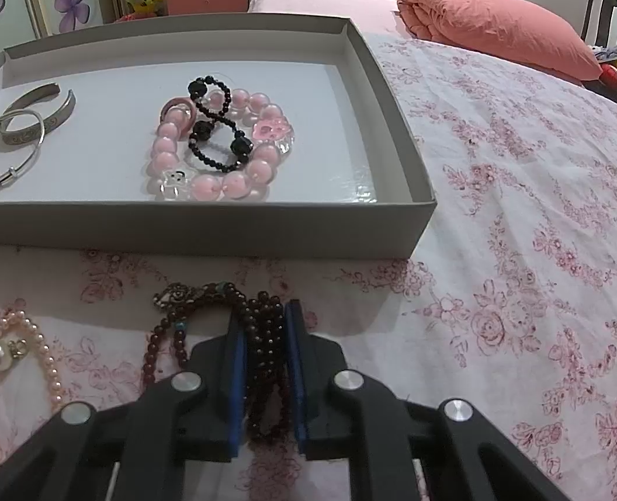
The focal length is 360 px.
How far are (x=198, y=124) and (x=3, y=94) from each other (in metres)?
0.23

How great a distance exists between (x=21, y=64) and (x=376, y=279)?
13.92 inches

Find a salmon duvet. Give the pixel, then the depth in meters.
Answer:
(493, 20), 0.843 meters

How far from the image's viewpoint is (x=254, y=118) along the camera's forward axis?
189mm

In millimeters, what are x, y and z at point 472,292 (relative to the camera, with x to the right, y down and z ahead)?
(73, 19, 147)

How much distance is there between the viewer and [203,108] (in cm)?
18.2

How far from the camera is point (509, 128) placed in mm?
231

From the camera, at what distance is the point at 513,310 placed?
14.3cm

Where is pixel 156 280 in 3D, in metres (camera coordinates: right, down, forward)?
(-0.061, 0.013, 0.135)

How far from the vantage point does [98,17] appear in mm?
1452

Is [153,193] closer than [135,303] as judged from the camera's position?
No

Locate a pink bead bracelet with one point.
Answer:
[221, 150]

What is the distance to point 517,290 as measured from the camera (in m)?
0.15

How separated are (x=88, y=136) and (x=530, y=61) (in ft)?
4.14

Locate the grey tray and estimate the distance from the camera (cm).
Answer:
(148, 226), 12.2 cm

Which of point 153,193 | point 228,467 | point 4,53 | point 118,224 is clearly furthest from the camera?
point 4,53

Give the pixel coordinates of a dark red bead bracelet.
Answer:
[259,343]

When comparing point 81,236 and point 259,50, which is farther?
point 259,50

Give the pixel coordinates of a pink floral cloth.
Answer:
[528,226]

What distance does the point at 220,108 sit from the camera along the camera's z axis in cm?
19.1

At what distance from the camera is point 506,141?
0.726 ft

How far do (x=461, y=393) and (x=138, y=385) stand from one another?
11.8 cm
